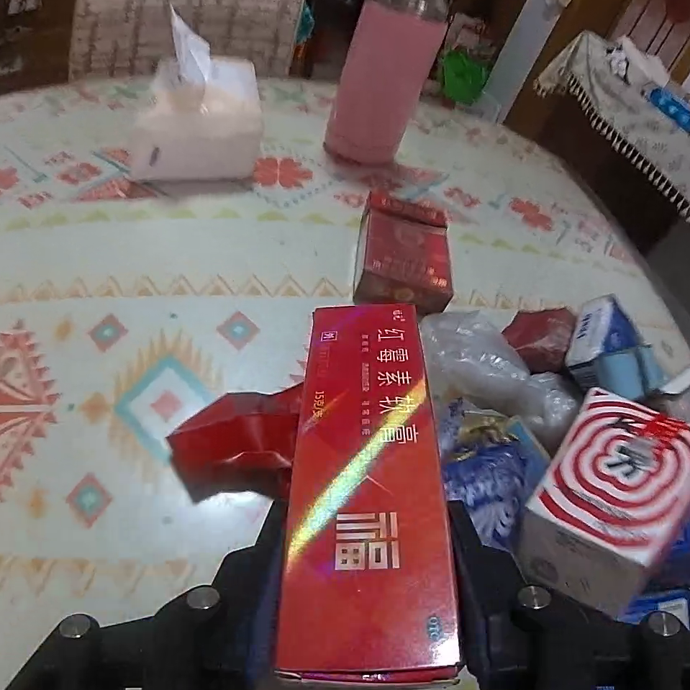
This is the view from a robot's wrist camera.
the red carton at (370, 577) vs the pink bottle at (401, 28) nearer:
The red carton.
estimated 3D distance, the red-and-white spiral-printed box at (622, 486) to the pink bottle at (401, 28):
33.0 cm.
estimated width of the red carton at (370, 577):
3.7 cm.
